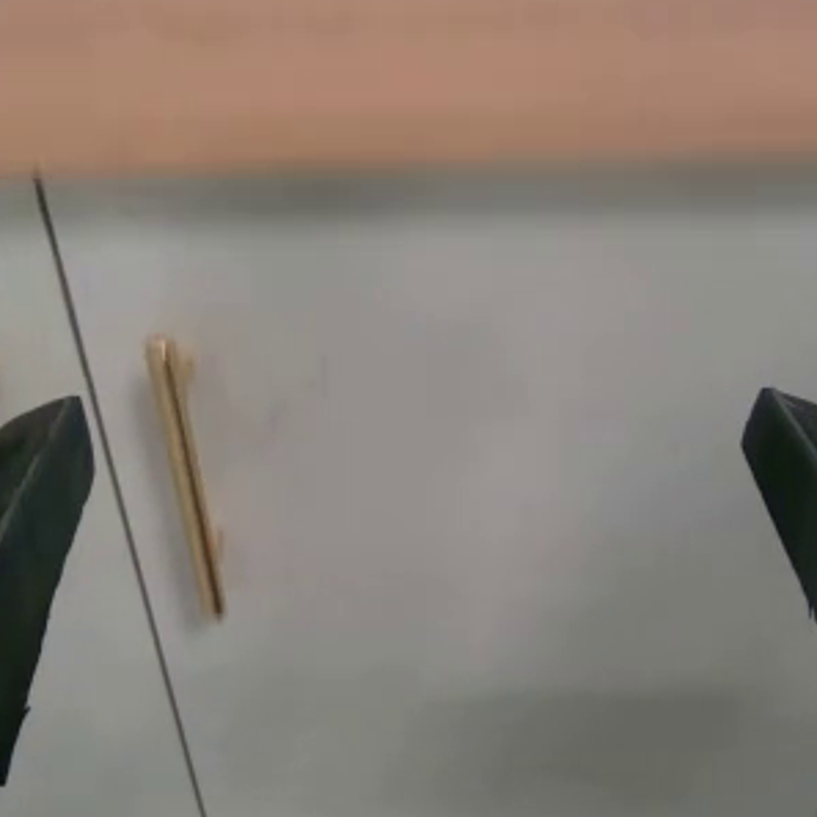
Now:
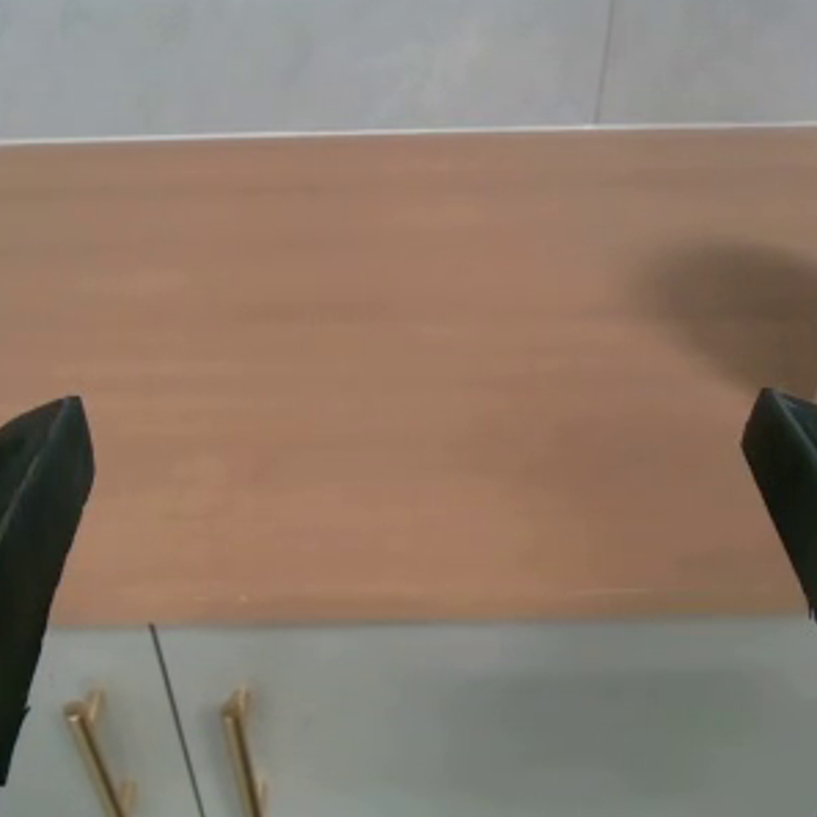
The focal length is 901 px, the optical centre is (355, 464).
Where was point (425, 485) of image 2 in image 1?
out of view
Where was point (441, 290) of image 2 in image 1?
out of view
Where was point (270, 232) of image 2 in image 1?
out of view
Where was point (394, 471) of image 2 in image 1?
out of view
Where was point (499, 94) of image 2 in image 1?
out of view
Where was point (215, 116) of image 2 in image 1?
out of view
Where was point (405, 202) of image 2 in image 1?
out of view
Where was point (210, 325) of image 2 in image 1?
out of view
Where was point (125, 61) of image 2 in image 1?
out of view
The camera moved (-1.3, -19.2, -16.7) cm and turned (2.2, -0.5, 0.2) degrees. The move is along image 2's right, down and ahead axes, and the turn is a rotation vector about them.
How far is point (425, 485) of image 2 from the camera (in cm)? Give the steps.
Match in image 1: out of view, so can't triangulate
Estimated depth ≈ 47.6 cm
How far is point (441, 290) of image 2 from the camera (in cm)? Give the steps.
Match in image 1: out of view, so can't triangulate
Estimated depth ≈ 63.2 cm
